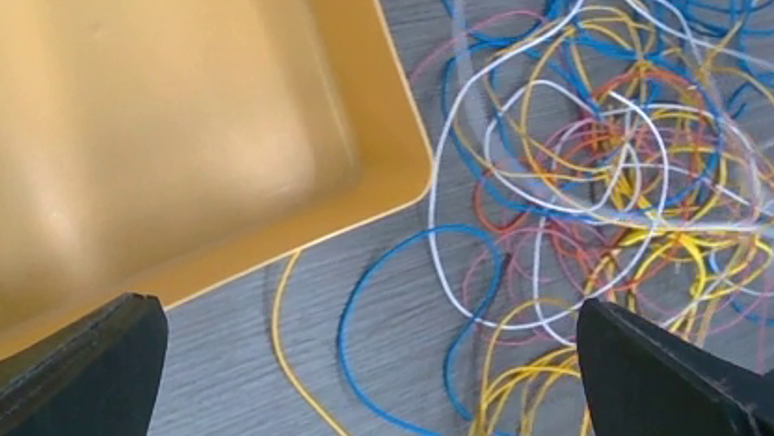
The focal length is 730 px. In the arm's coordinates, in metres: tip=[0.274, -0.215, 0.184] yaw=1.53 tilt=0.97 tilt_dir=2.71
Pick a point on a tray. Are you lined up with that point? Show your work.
Tray: pixel (95, 68)
Spot straight below the gripper: (195, 269)
Gap right in the image ≈ -0.028 m
Gap up in the image ≈ 0.074 m
Image right, in the arm's axes = (cos(yaw), sin(yaw)) = (cos(1.53), sin(1.53)) = (0.041, 0.999)
Image up, in the arm's axes = (-sin(yaw), cos(yaw)) = (-0.999, 0.041)
Move = gap right * image right + gap up * image up = -0.028 * (0.041, 0.999) + 0.074 * (-0.999, 0.041) = (-0.075, -0.025) m
Target = tip + move = (0.274, -0.215) + (-0.075, -0.025) = (0.199, -0.240) m
Length of the move = sqrt((-0.075)^2 + (-0.025)^2) = 0.079 m
Lined up (within 0.02 m)? 0.079 >= 0.02, so no
